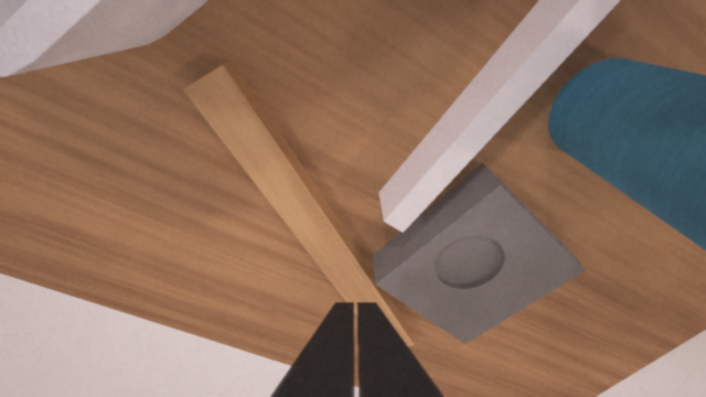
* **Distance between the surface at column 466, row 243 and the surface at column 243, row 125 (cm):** 9.9
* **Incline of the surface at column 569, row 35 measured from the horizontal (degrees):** 0
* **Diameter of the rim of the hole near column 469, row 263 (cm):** 2.9
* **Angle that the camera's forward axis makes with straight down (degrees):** 31
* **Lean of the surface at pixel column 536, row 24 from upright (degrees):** 0
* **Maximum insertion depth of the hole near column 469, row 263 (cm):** 0.3
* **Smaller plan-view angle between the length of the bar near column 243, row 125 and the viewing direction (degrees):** 26
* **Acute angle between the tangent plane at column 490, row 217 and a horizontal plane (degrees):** 0
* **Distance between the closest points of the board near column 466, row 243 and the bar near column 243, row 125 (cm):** 0.5
